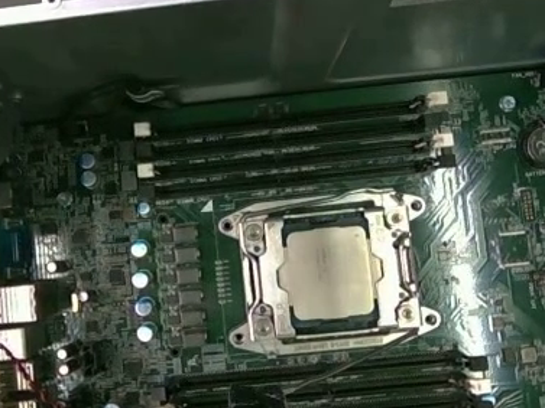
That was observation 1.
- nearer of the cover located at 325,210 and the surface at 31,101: the surface at 31,101
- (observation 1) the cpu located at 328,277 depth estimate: 28.0 centimetres
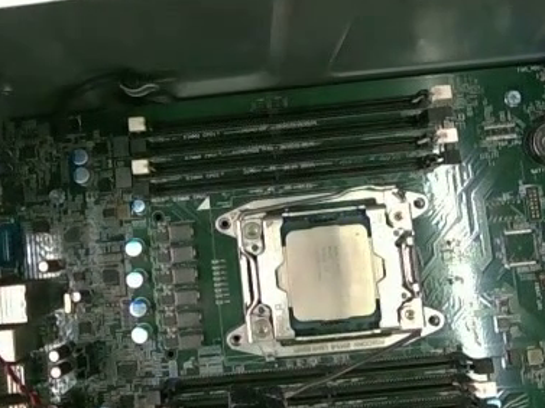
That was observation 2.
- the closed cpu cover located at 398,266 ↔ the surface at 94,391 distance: 15.7 centimetres
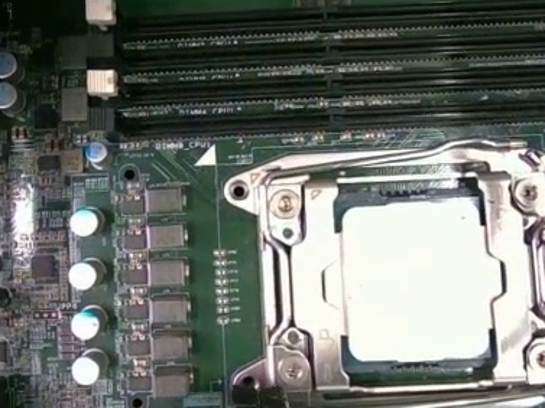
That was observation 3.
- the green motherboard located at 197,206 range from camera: 16.6 centimetres
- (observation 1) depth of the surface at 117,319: 28.3 centimetres
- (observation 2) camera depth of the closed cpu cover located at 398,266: 27.6 centimetres
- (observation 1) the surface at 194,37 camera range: 20.2 centimetres
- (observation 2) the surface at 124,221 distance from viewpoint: 27.7 centimetres
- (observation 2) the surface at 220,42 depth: 21.3 centimetres
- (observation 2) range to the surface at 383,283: 27.5 centimetres
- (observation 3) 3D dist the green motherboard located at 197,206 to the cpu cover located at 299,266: 3.4 centimetres
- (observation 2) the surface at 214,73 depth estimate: 25.3 centimetres
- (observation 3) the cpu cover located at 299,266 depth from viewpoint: 16.3 centimetres
